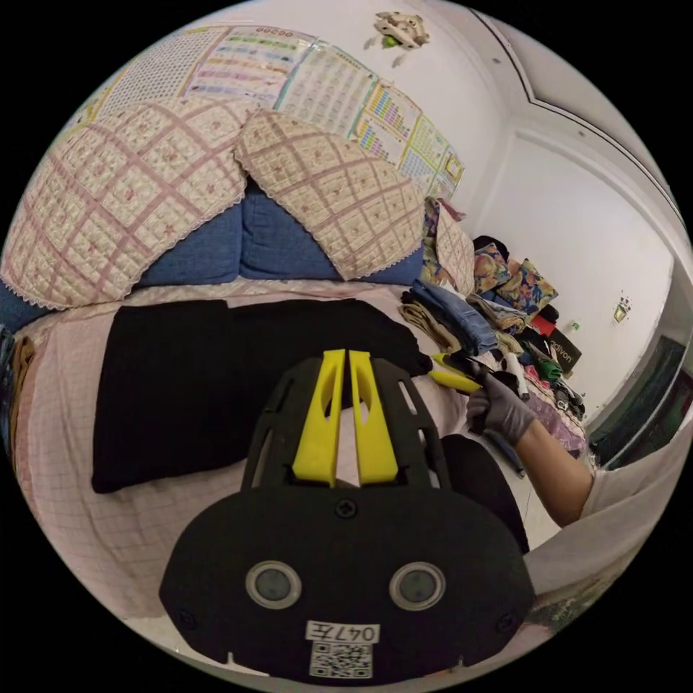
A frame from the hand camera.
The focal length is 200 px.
(1) Work out how far pixel (289, 234) is from the camera's viewpoint. (Unit: mm) Answer in a sentence.
Solution: The camera is 824 mm from pixel (289, 234).
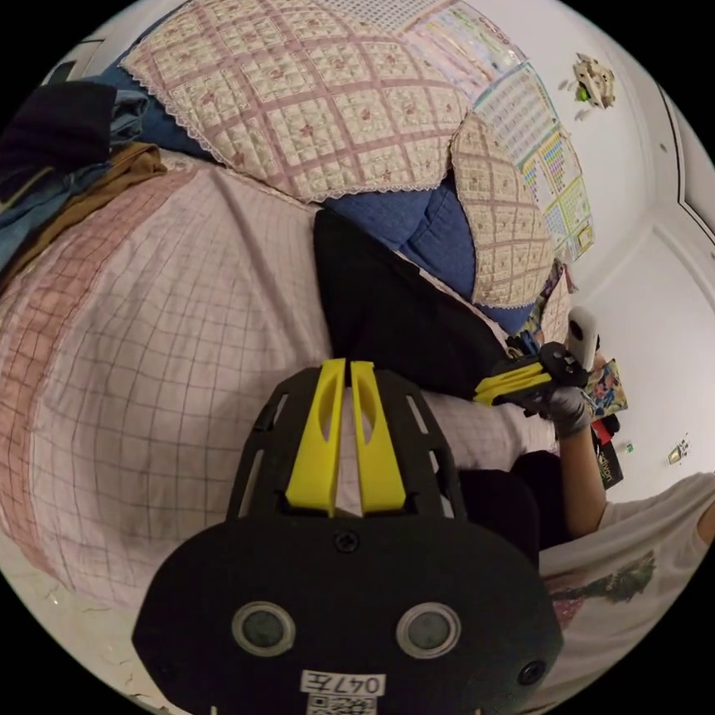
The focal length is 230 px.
(2) Work out how far pixel (405, 171) is from the camera's viewpoint. (Unit: mm) Answer in a sentence.
Solution: The camera is 717 mm from pixel (405, 171).
